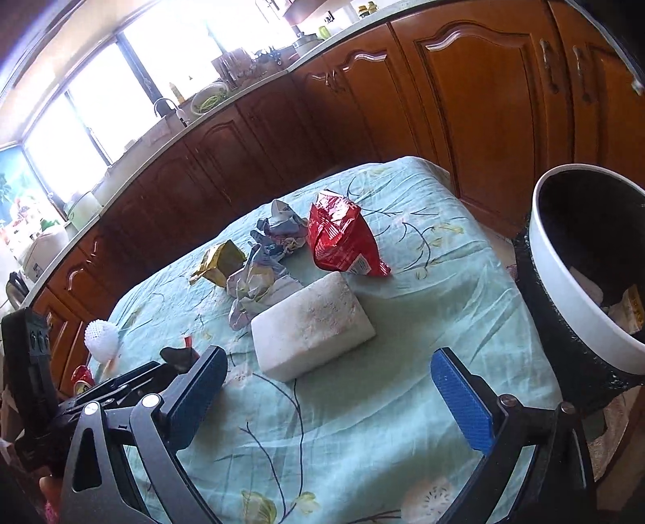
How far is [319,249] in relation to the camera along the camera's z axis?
186 mm

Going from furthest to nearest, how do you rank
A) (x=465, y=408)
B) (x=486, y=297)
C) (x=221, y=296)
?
(x=221, y=296), (x=486, y=297), (x=465, y=408)

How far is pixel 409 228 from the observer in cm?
21.3

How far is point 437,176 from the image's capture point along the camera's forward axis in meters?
0.298

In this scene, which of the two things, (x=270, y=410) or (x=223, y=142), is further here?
(x=223, y=142)

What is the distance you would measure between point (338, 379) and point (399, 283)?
81mm

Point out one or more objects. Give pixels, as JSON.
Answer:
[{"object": "white-rimmed black bin", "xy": [580, 289]}]

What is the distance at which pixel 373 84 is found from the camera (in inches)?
25.97

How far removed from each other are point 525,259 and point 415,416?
0.459 ft

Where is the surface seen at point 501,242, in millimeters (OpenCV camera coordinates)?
(549, -106, 641)

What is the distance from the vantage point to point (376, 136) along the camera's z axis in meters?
0.896

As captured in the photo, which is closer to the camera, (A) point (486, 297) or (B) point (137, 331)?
(A) point (486, 297)

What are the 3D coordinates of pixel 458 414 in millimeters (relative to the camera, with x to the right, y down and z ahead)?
(51, 54, 76)

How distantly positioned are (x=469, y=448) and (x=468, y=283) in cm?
10.7

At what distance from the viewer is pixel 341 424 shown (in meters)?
0.129

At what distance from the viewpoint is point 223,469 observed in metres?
0.131

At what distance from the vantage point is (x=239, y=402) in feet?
0.556

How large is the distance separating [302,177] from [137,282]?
3.954 feet
